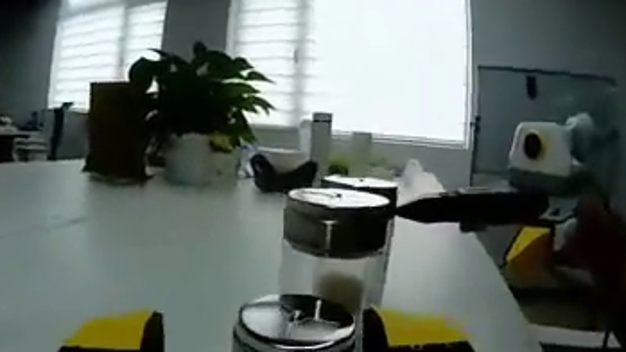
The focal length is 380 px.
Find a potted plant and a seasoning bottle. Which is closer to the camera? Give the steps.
Potted plant: at (201, 96), depth ≈ 92.4 cm
Seasoning bottle: at (293, 340), depth ≈ 10.9 cm
Depths: 10.9 < 92.4
Closer: seasoning bottle
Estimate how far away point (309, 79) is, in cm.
250.8
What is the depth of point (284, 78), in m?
2.587
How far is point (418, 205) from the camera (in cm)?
34.6
